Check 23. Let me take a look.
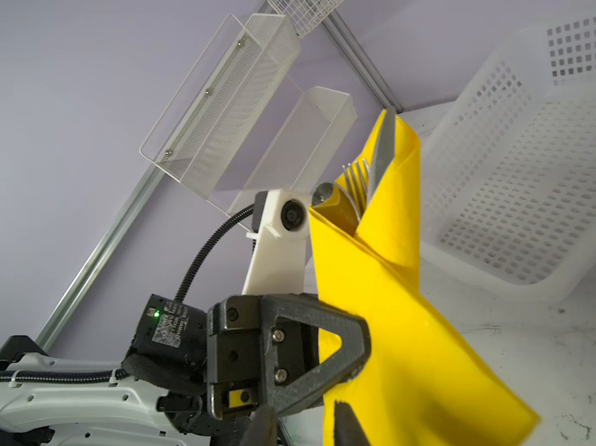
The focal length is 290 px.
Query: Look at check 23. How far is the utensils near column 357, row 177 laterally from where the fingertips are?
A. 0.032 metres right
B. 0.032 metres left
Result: A. 0.032 metres right
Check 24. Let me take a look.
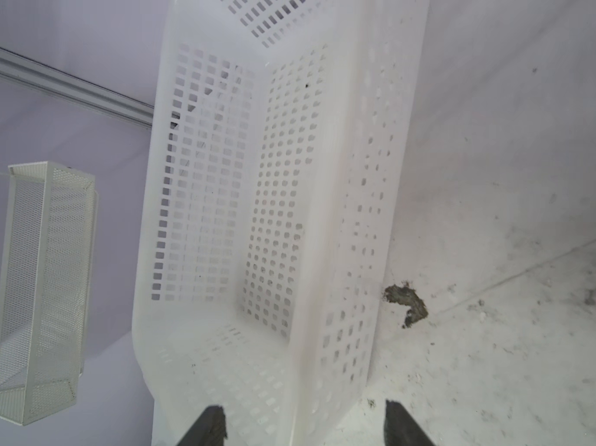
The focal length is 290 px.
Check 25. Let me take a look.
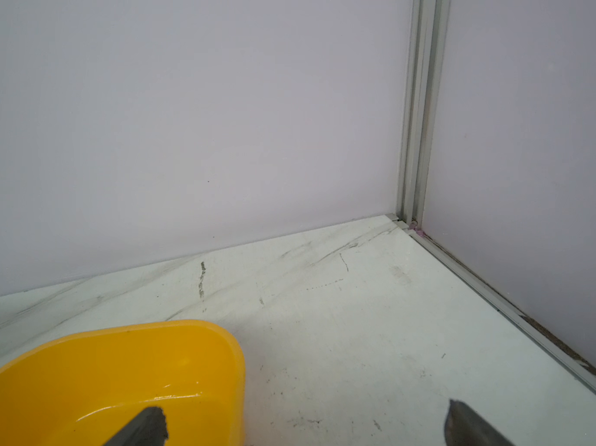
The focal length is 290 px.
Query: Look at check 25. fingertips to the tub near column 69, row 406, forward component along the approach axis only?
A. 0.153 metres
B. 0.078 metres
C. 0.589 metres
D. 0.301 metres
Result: B. 0.078 metres
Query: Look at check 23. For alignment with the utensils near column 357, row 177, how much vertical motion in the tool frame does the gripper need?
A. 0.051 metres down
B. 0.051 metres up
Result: B. 0.051 metres up
